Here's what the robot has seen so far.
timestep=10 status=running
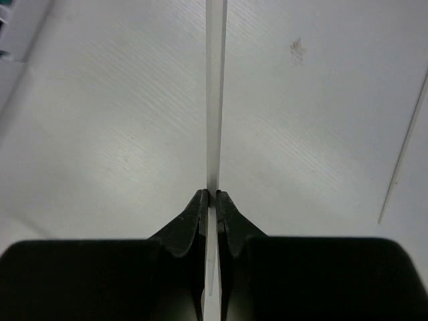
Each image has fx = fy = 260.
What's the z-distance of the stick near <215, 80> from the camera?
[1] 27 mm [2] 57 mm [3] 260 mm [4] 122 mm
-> [3]
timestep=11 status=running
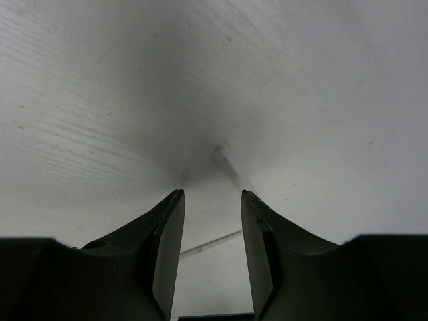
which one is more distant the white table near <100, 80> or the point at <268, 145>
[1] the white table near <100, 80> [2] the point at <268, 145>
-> [2]
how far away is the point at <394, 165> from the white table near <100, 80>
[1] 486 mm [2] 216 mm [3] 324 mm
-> [2]
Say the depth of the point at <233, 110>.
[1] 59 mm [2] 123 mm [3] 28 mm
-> [2]
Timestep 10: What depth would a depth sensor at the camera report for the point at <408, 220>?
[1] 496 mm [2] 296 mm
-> [2]
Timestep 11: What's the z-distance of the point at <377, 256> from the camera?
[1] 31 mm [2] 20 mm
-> [1]
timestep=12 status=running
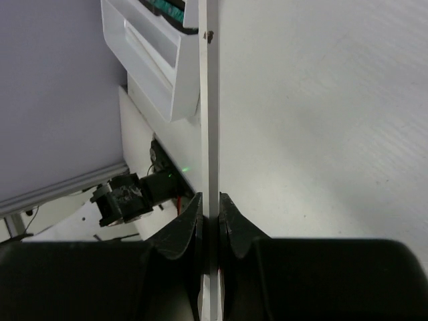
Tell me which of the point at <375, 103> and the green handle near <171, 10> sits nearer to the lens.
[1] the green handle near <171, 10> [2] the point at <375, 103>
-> [2]
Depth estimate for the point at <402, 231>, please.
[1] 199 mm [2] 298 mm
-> [1]
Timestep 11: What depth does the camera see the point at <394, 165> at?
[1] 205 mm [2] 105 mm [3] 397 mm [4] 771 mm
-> [1]
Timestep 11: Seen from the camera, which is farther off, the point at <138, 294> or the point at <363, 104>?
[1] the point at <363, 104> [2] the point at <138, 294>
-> [1]
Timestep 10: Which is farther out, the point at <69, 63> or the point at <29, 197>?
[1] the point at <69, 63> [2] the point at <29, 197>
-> [2]
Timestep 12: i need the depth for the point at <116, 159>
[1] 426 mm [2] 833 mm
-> [2]
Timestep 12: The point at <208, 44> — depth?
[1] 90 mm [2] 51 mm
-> [1]
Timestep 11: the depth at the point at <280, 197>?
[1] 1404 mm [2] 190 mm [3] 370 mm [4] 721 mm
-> [2]
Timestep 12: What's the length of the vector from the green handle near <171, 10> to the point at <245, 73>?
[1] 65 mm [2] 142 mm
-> [2]
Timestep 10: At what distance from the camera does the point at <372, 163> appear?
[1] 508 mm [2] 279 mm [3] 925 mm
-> [2]
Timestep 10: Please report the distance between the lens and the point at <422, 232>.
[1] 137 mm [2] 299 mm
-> [2]
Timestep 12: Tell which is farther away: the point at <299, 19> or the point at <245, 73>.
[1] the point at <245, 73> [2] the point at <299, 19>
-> [1]
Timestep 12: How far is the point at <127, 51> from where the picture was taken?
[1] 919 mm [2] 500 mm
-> [2]
